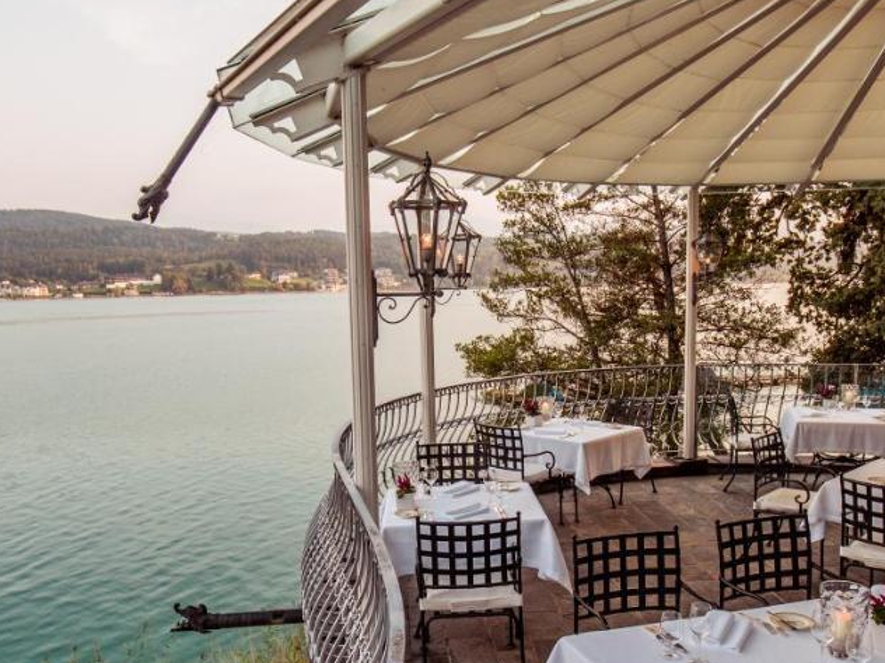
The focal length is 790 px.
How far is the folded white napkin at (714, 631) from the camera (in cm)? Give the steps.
Edges: (665, 627), (753, 632)
True size ≈ 40.2 cm
Size in the image = √((753 - 665)² + (632 - 627)²) = 88 px
Depth = focal length × true size / size in the image = 790 × 40.2 / 88 = 360.9 cm
